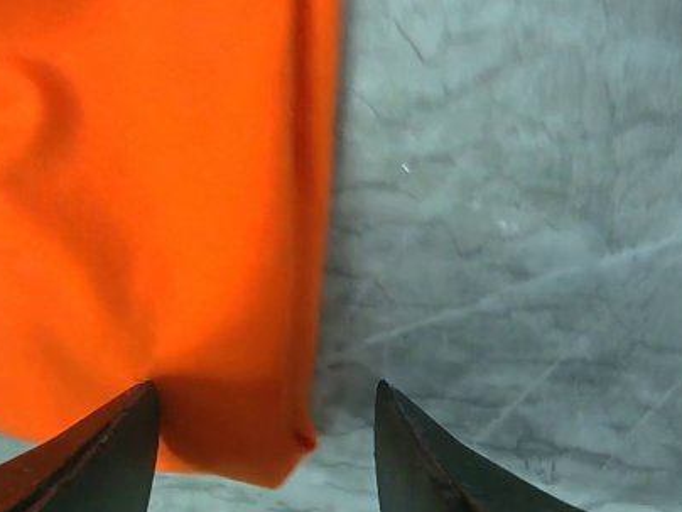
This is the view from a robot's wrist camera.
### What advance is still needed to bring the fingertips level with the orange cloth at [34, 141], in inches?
1 in.

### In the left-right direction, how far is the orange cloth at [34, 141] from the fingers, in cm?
It's 5 cm to the left.

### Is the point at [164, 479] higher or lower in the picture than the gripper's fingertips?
In the picture, the point at [164, 479] appears lower than the gripper's fingertips.

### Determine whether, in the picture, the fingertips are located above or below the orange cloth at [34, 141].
In the picture, the fingertips are below the orange cloth at [34, 141].

